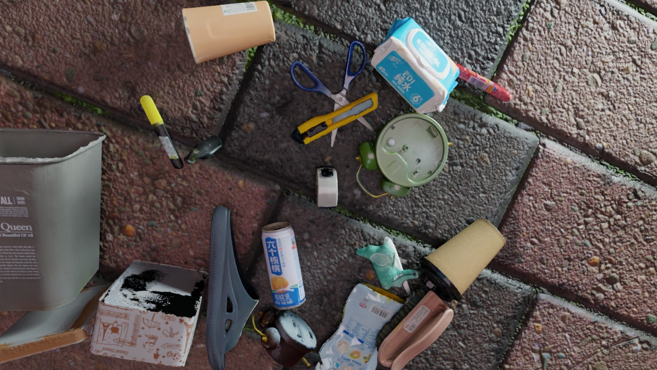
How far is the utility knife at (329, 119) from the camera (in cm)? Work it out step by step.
Opposite edges: (293, 139), (378, 97)
Real size across the view ≈ 15.0 cm
Apparent size = sqrt((378 - 293)^2 + (139 - 97)^2) = 95 px
Focal length ≈ 470 px
Depth = focal length * real size / apparent size = 470 * 15.0 / 95 = 74.2 cm
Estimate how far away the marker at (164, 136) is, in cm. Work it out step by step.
Opposite edges: (143, 95), (180, 168)
Real size across the view ≈ 12.7 cm
Apparent size = sqrt((180 - 143)^2 + (168 - 95)^2) = 82 px
Depth = focal length * real size / apparent size = 470 * 12.7 / 82 = 72.8 cm
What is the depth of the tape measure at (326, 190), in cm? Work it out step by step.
Opposite edges: (326, 166), (327, 208)
Real size across the view ≈ 6.6 cm
Apparent size = sqrt((327 - 326)^2 + (208 - 166)^2) = 42 px
Depth = focal length * real size / apparent size = 470 * 6.6 / 42 = 73.9 cm
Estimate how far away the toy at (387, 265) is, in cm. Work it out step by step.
Opposite edges: (368, 245), (400, 287)
Real size across the view ≈ 8.8 cm
Apparent size = sqrt((400 - 368)^2 + (287 - 245)^2) = 53 px
Depth = focal length * real size / apparent size = 470 * 8.8 / 53 = 78.0 cm
